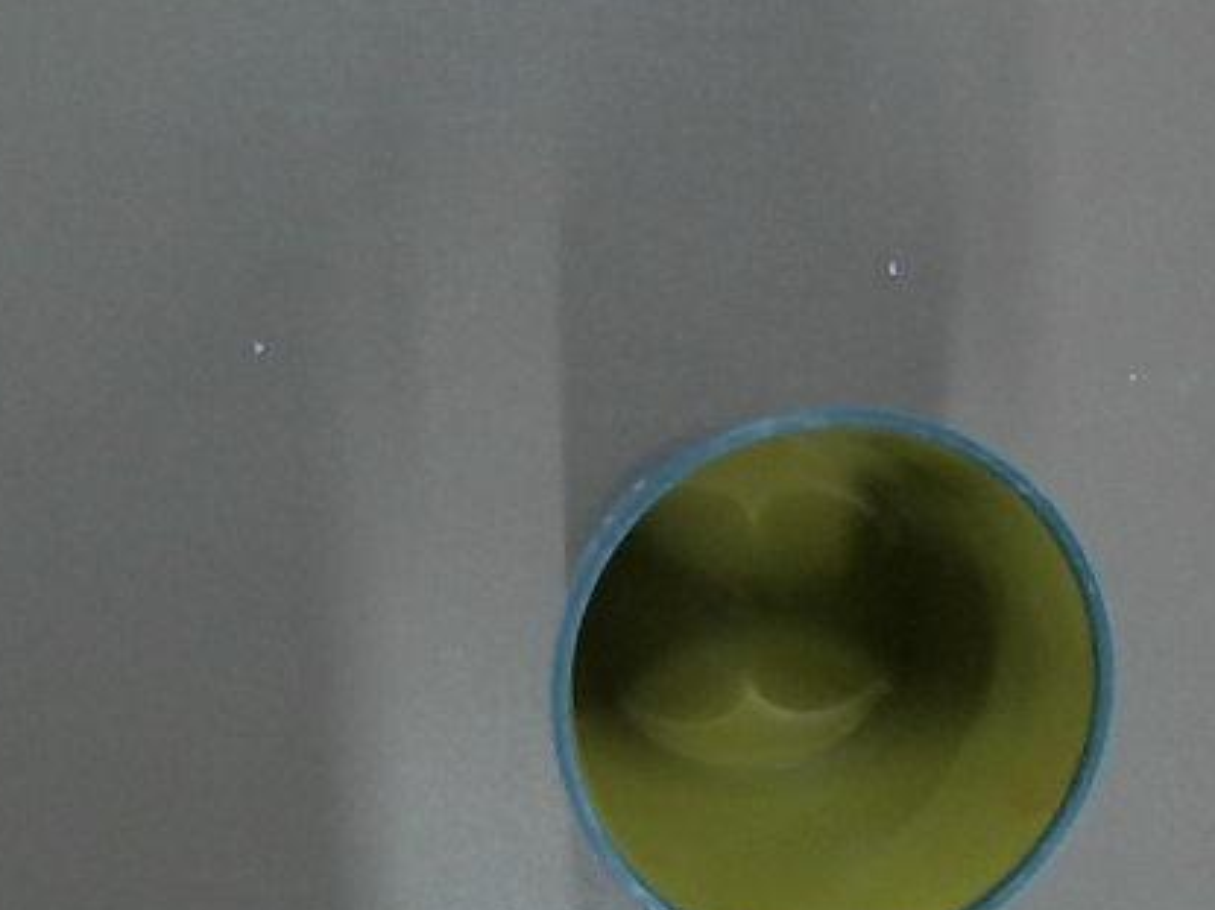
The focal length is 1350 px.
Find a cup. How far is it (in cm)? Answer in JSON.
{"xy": [832, 677], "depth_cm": 29.5}
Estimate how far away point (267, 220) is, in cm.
28.4
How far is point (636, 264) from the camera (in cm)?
28.6
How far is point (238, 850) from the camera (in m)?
0.30
